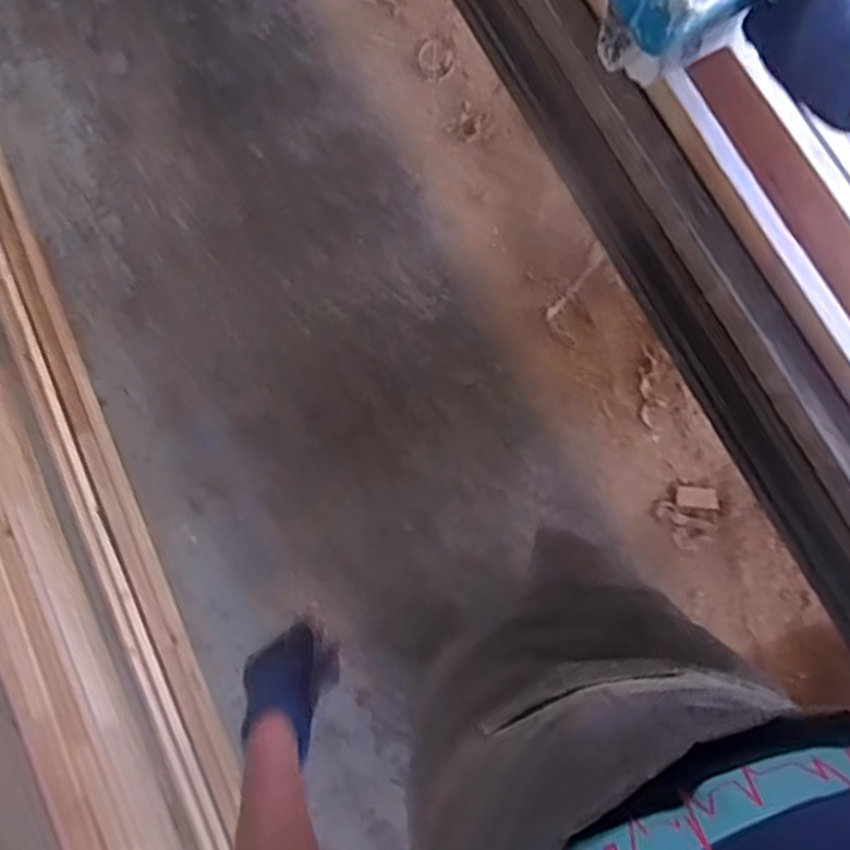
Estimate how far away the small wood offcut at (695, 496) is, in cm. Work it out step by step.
Endpoints: (675, 496), (719, 500)
Real span: about 8.6 cm
Span in pixels = sqrt((719 - 675)^2 + (500 - 496)^2) = 44 px
Focal length: about 690 px
Depth = focal length * real span / span in pixels = 690 * 8.6 / 44 = 134.9 cm
